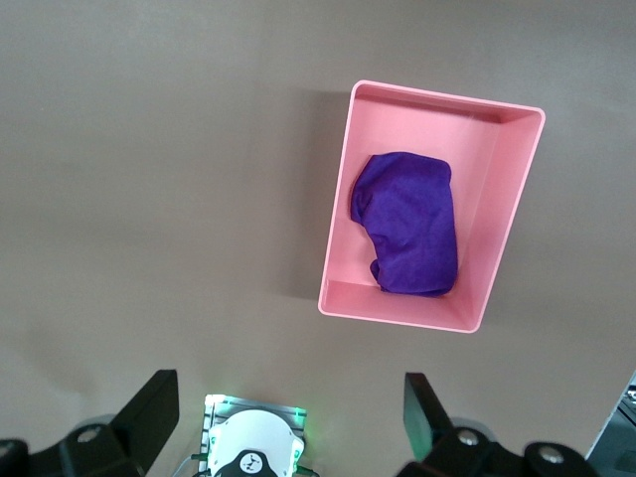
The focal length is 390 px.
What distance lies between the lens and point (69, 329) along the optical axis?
0.695 metres

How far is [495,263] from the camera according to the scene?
1.737ft

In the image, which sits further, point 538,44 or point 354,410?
point 354,410

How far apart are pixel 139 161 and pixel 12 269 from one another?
313mm

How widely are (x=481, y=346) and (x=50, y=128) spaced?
2.611 feet

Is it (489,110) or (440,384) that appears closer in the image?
(489,110)

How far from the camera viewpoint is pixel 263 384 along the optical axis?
72.9cm

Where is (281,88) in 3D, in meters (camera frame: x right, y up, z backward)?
(-0.056, 0.217, -0.551)

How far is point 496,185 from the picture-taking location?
55.3 cm

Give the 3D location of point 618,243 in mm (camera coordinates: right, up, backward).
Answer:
(487, -6, -622)

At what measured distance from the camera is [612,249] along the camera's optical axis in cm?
62.6

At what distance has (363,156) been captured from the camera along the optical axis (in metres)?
0.583

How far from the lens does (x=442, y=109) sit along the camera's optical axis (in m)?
0.557

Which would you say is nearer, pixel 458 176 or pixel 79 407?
pixel 458 176

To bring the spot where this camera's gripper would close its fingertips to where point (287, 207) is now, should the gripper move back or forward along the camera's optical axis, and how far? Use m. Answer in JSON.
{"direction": "forward", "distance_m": 0.447}

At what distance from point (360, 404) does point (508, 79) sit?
61.2cm

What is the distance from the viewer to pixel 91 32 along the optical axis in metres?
0.531

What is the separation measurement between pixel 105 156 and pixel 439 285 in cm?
56.4

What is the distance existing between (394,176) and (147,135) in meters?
0.373

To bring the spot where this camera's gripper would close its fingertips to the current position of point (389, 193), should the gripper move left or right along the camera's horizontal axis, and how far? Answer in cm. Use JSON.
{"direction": "right", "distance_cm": 11.2}

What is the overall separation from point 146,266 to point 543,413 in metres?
0.790

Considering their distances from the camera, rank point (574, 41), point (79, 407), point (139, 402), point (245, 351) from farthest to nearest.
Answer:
point (79, 407) → point (245, 351) → point (574, 41) → point (139, 402)

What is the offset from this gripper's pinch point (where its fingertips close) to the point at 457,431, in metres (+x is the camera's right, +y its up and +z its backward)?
(0.049, 0.006, 0.056)

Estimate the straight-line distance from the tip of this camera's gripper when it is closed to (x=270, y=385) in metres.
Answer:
0.611

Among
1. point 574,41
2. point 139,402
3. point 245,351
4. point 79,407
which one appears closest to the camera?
point 139,402

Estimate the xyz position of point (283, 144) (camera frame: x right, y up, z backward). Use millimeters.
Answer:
(-55, 143, -577)

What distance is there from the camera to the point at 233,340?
697 millimetres
